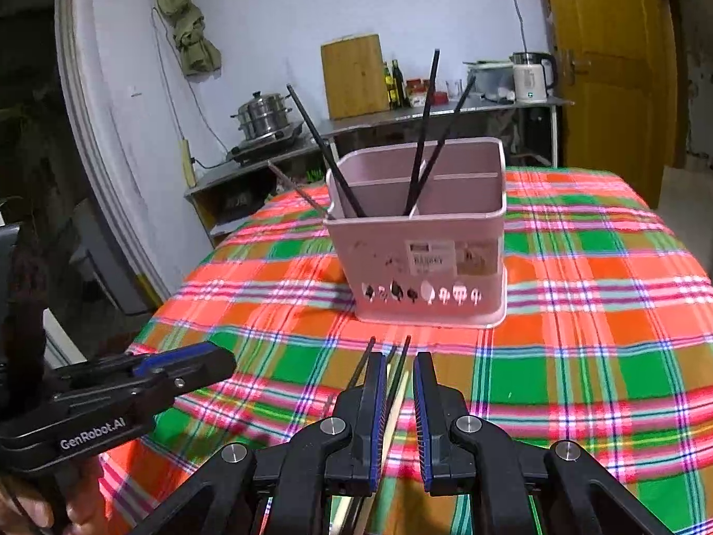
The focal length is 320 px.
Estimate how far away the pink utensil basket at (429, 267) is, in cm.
25.2
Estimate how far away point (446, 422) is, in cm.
8.3
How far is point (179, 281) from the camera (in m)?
1.25
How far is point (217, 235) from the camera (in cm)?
143.7
